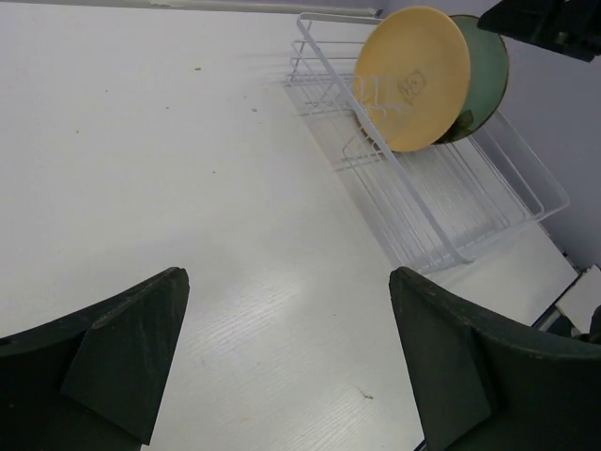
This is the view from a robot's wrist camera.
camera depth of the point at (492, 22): 36.1cm.
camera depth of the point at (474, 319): 8.8cm.
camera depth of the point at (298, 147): 53.9cm.
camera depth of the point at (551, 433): 5.8cm.
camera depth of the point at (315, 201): 50.1cm.
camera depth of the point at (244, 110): 53.1cm.
